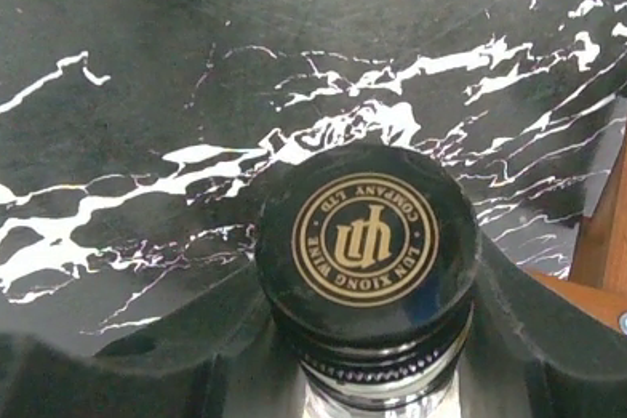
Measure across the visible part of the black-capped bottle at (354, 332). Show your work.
Physical size: about 2.9 cm
Edges: (280, 332), (467, 332)
Apparent size = 467 - 280 = 187 px
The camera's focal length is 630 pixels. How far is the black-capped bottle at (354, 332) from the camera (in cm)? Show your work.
Distance = focal length * physical size / apparent size = 630 * 2.9 / 187 = 9.8 cm
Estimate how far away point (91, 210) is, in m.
0.178
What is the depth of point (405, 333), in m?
0.085
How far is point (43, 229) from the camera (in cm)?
17.5
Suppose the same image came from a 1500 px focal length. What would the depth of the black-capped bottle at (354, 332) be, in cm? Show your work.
Distance = focal length * physical size / apparent size = 1500 * 2.9 / 187 = 23.3 cm
